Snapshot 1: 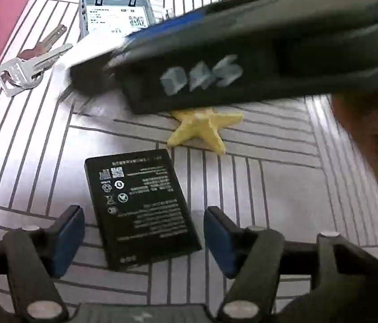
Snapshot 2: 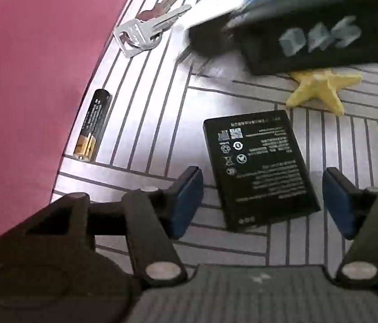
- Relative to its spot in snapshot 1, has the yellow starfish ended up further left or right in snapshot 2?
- Right
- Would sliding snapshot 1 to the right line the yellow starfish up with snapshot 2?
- Yes
